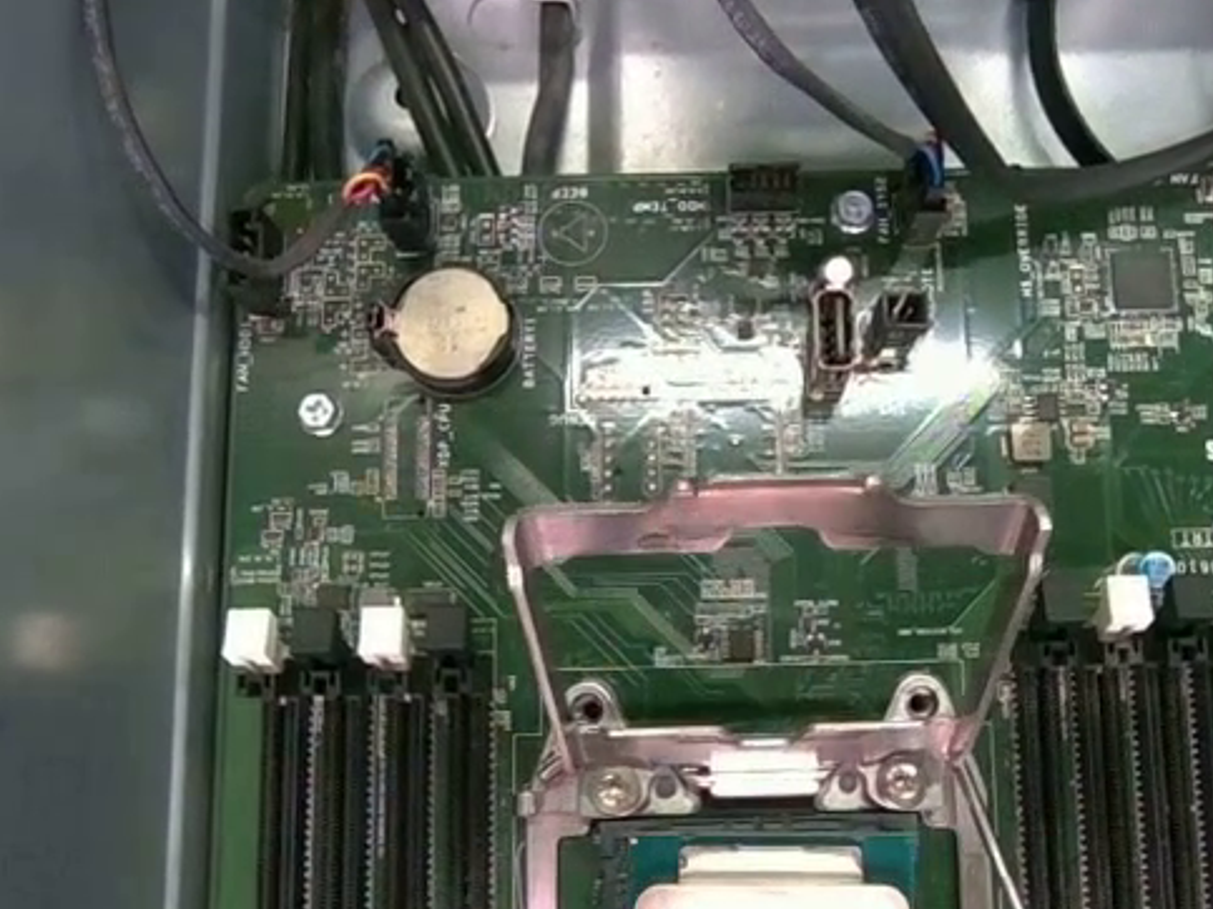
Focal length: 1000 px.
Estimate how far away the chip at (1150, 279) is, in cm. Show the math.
Physical span ≈ 1.2 cm
Endpoints: (1111, 279), (1176, 279)
Apparent span = 1176 - 1111 = 65 px
Distance = focal length · physical span / apparent span = 1000 · 1.2 / 65 = 18.5 cm
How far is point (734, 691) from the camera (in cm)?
16.8
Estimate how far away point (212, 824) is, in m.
0.16
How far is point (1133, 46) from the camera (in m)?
0.20
